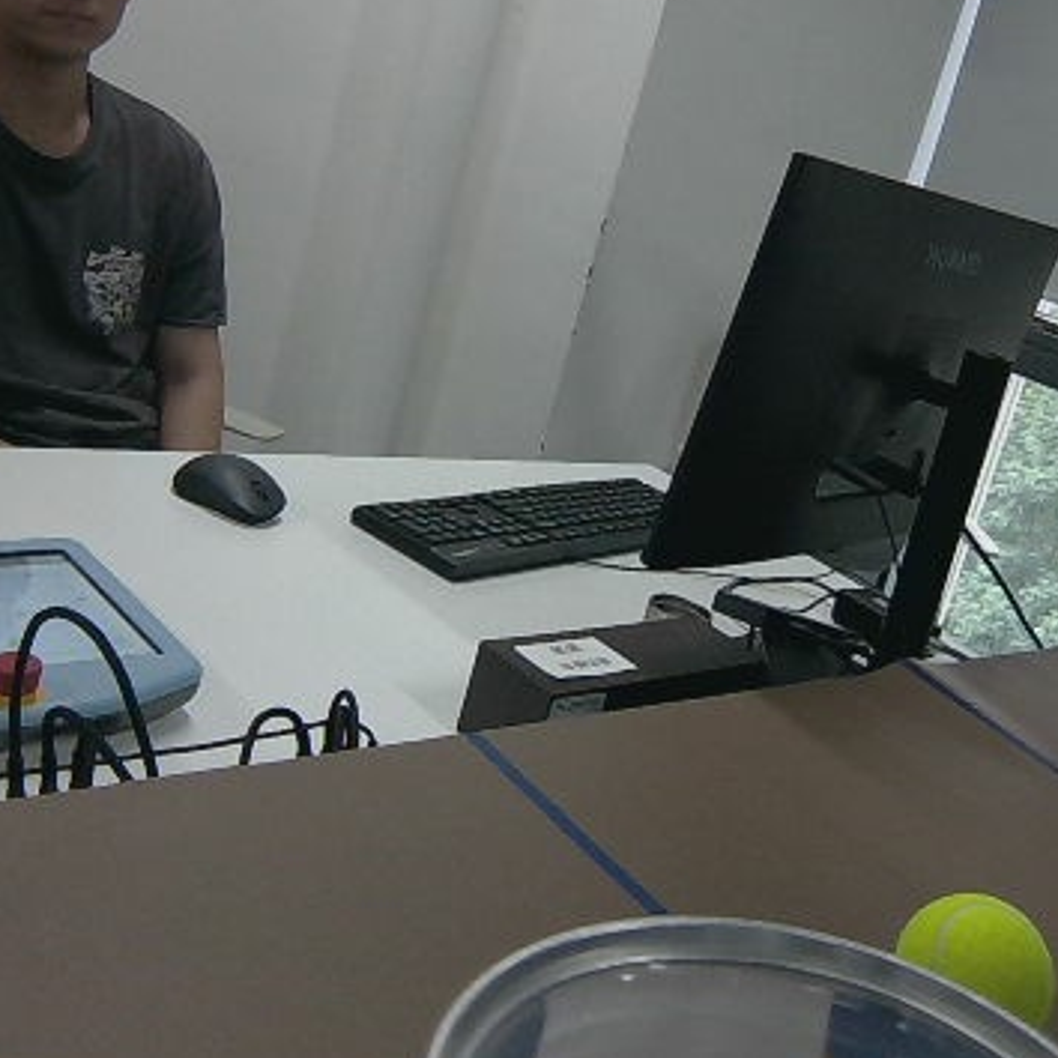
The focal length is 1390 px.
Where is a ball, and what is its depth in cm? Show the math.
Position in the image: (978, 942)
Edge pixels: (967, 988), (1010, 906)
Size in pixels = sqrt((1010 - 967)^2 + (988 - 906)^2) = 93 px
Actual size: about 3.9 cm
Distance from the camera = focal length * actual size / size in pixels = 1390 * 3.9 / 93 = 58.3 cm
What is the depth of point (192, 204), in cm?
166.5
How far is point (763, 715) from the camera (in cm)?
88.7
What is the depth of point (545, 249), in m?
2.41
